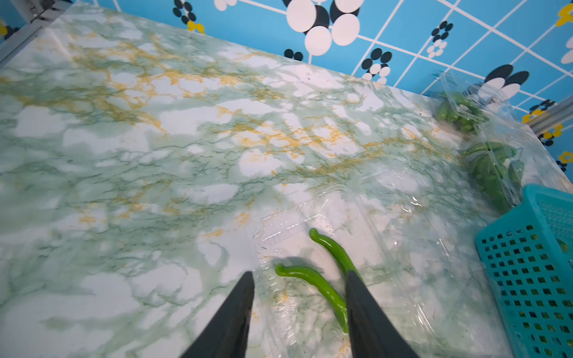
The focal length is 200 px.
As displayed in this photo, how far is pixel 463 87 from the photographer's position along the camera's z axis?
0.470 m

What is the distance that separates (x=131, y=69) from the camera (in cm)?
30.4

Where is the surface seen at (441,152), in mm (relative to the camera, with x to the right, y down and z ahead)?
(304, -30, 419)

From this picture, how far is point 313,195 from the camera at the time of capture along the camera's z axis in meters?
0.287

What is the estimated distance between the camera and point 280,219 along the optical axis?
0.845 ft

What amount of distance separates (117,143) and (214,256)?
0.588 ft

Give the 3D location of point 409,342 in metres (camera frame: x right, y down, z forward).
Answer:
(0.130, 0.188, 0.230)

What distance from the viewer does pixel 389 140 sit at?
15.44 inches

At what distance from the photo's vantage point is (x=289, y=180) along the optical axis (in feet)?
0.944

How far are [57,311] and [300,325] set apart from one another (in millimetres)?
212

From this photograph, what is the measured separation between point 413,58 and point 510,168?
0.288 m

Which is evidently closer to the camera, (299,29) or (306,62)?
(299,29)

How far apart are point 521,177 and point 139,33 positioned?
0.736m

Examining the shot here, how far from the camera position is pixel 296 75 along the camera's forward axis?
0.409 metres

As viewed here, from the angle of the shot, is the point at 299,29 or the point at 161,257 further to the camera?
the point at 299,29

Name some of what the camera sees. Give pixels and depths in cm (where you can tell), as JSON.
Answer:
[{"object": "clear plastic clamshell", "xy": [403, 264]}, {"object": "teal basket", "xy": [511, 217], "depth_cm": 27.3}]

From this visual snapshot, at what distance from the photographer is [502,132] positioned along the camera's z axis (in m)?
0.416

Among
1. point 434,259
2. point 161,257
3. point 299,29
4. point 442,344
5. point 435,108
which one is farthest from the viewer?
point 435,108
